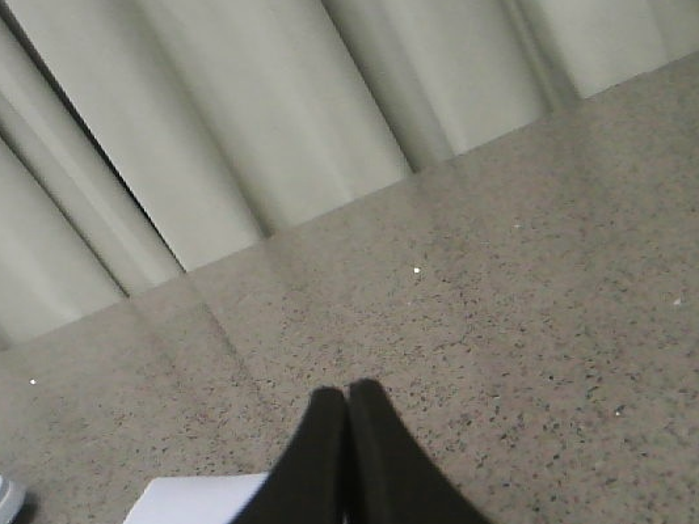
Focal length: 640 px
<question>Would the spot at (273, 379) be more than 0.8 metres from the camera in this shot? Return a boolean.</question>
<answer>false</answer>
<question>Distance from camera: which is greater, the spot at (244, 54) or the spot at (232, 413)?</question>
<answer>the spot at (244, 54)</answer>
<question>Does the gap between the lens and the spot at (112, 1) exceed 0.4 metres? Return a boolean.</question>
<answer>true</answer>
<question>The spot at (232, 413) and the spot at (112, 1): distance?</question>
<answer>0.399 metres</answer>
<question>What's the depth to the spot at (382, 105)?</question>
<answer>0.621 metres</answer>
<question>the camera and the spot at (167, 431) more than 0.2 metres apart? Return a boolean.</question>
<answer>true</answer>
<question>camera to the spot at (232, 411) distance pls</question>
<answer>0.394 metres</answer>
